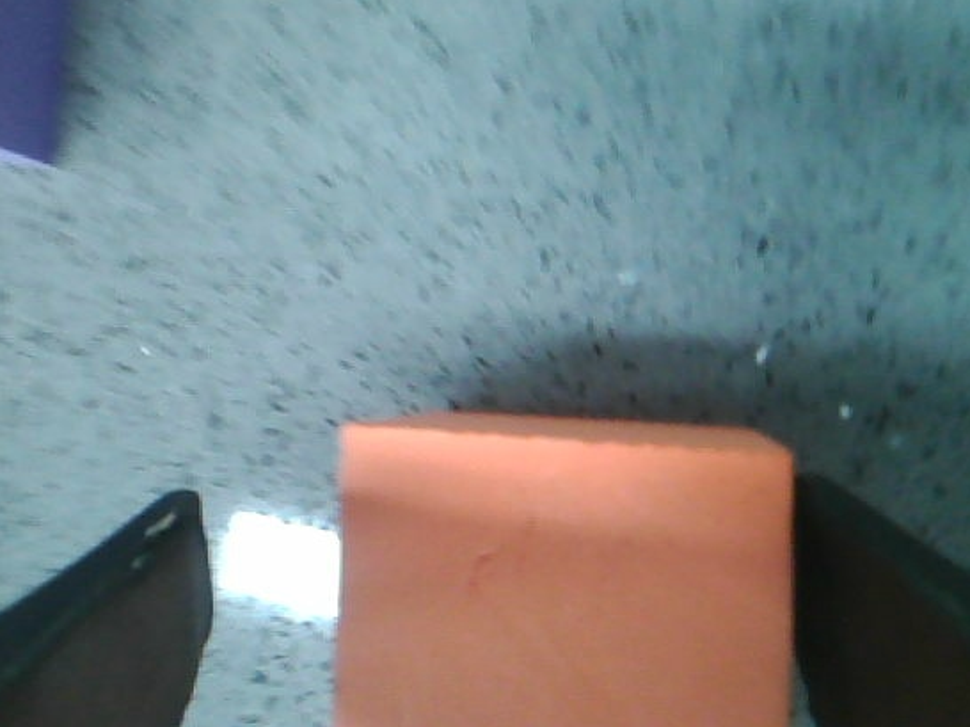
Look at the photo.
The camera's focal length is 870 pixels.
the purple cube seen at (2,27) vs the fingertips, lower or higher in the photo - Higher.
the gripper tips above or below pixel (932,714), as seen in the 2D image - Above.
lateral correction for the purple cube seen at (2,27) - Left.
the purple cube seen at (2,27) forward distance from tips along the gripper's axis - 8.3 cm.
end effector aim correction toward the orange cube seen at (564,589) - Right by 0.6 cm, down by 0.1 cm.
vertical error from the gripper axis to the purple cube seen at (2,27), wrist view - Up by 6.2 cm.
